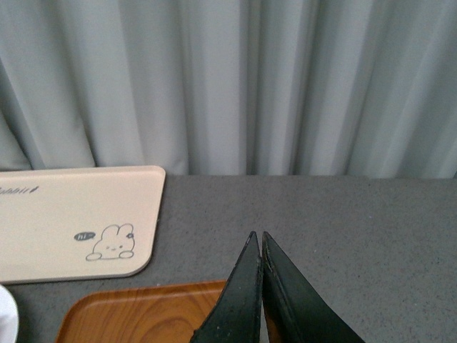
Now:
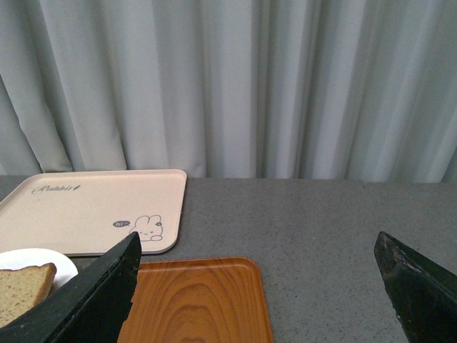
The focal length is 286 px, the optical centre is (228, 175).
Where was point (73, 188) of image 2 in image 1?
[29, 190]
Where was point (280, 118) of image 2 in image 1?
[275, 105]
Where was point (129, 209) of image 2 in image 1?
[95, 217]
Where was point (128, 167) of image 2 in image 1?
[96, 163]
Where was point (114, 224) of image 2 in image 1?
[76, 237]
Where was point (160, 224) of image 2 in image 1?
[131, 235]
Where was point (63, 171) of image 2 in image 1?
[17, 169]
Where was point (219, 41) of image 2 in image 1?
[200, 10]
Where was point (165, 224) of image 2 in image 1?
[138, 235]
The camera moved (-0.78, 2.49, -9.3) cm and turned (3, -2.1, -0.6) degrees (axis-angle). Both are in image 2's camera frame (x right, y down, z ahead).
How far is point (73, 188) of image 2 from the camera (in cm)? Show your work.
Match in image 1: (29, 190)
Lens distortion: small
Corrected for the turn = (29, 190) rotated by (-3, 2.1, 0.6) degrees = (43, 203)
Disparity in x = 43 - 73 = -30 px
Pixels from centre = 43 - 228 = -185 px
Depth = (focal length · move right - pixels from centre · move ahead) / disparity = (286 · (-0.78) - (-185) · (-9.3)) / (-30) = (-223.08 - 1720.5) / (-30) = -1943.58 / (-30) = 64.8 cm
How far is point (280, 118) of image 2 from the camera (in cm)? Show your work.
Match in image 1: (275, 105)
Lens distortion: small
Corrected for the turn = (275, 105) rotated by (-3, 2.1, 0.6) degrees = (286, 121)
Disparity in x = 286 - 280 = 6 px, too small to triangulate
Depth ≈ 63.6 cm
